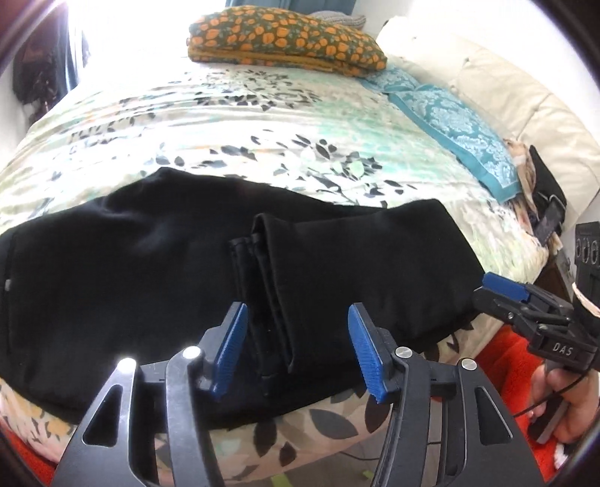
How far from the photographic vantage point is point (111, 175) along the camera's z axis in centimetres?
24.0

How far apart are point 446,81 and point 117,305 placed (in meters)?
1.419

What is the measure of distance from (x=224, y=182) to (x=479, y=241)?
0.427 meters

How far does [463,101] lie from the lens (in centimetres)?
72.4

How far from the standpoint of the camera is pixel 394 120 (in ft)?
2.078

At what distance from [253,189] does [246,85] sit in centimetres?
55.0

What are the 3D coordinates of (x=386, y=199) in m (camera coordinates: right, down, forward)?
(0.135, -0.073, 0.326)

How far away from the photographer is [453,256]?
22.5 centimetres

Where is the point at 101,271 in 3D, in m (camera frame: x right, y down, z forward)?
(-0.174, 0.021, 0.152)

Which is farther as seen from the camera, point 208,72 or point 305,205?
point 208,72

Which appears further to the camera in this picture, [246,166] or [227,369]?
[246,166]

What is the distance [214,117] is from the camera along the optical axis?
382 mm

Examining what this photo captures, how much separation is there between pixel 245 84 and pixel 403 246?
2.157 ft

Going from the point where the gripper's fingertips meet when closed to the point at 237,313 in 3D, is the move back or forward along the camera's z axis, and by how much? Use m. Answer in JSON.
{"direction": "back", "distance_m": 0.031}

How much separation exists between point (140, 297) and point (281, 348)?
4.74 inches

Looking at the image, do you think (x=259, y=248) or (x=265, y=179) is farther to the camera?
(x=265, y=179)

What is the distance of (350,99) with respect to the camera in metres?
0.660

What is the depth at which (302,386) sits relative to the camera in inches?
5.83

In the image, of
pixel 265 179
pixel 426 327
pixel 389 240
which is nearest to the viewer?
pixel 426 327

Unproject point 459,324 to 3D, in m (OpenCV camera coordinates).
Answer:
(0.172, 0.081, 0.191)

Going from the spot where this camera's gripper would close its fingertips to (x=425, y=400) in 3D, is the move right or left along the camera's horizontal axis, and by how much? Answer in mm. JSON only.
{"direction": "right", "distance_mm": 36}

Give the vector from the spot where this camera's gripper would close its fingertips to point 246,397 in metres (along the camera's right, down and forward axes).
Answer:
(-0.035, 0.071, 0.005)

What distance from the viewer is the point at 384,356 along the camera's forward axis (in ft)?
0.226

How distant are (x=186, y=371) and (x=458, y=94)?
4.365ft

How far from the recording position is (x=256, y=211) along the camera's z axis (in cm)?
23.0

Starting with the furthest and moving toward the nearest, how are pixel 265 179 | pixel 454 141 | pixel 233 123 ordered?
1. pixel 454 141
2. pixel 233 123
3. pixel 265 179

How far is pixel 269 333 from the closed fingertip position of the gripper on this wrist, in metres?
0.051
